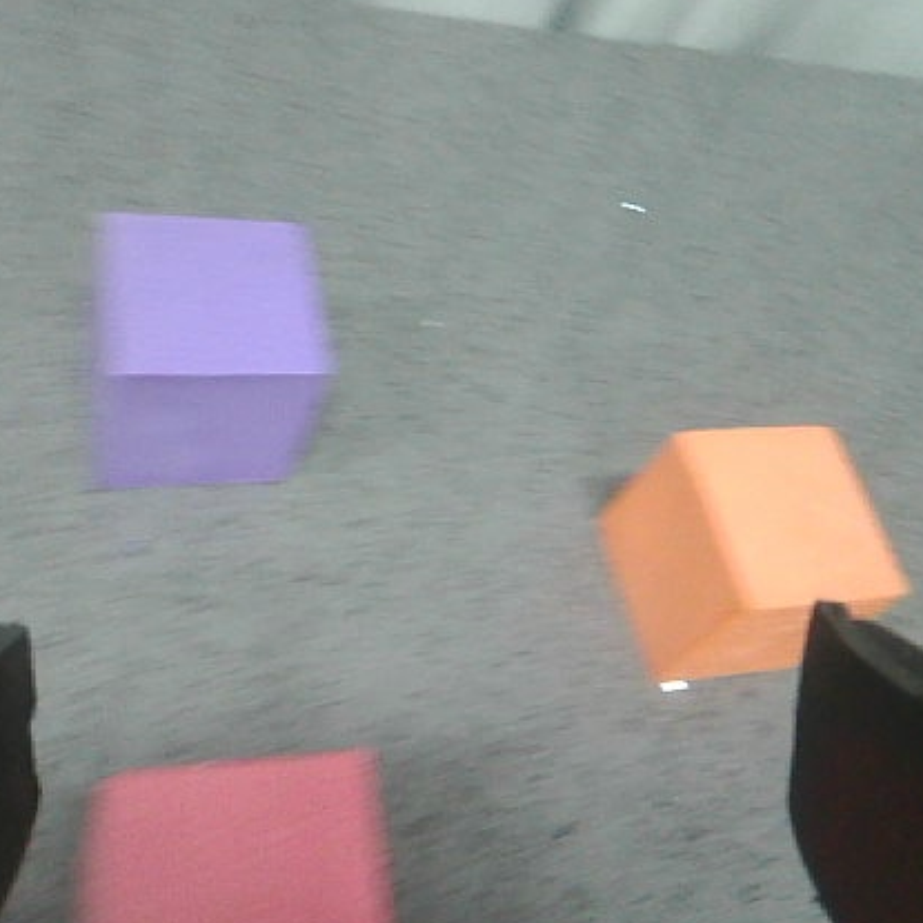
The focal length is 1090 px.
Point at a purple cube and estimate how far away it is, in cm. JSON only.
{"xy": [216, 368], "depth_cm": 30.5}
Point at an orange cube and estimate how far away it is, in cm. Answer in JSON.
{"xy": [746, 525], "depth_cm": 32.6}
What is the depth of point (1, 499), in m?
0.329
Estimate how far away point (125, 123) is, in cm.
43.5
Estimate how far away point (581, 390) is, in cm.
42.5
